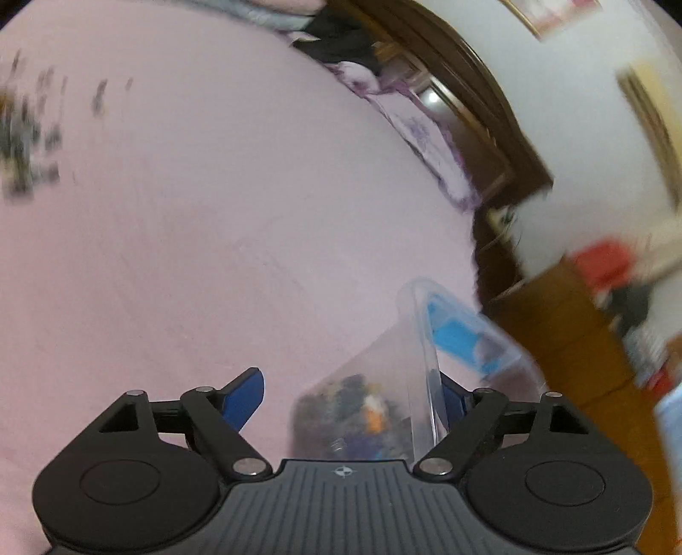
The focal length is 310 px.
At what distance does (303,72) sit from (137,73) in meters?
0.627

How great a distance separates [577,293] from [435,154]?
105.2 centimetres

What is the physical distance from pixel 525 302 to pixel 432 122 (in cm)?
114.7

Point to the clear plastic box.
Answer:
(420, 341)

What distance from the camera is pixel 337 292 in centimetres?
31.3

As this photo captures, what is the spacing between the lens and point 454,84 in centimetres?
141.8

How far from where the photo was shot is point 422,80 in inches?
55.93

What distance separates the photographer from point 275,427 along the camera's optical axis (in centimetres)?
17.8

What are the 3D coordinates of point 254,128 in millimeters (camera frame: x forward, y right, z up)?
(356, -117, 218)

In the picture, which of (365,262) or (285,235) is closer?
(285,235)

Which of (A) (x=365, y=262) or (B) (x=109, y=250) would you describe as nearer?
(B) (x=109, y=250)

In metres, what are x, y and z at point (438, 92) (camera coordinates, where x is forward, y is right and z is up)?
(1.429, 0.517, 1.135)

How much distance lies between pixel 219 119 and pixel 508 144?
1.736 meters

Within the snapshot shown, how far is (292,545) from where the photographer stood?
36 mm

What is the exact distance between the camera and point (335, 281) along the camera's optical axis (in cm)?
31.9

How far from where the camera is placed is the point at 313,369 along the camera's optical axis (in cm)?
24.0

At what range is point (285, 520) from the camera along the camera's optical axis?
4.1 cm

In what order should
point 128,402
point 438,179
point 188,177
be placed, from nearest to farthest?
point 128,402 < point 188,177 < point 438,179
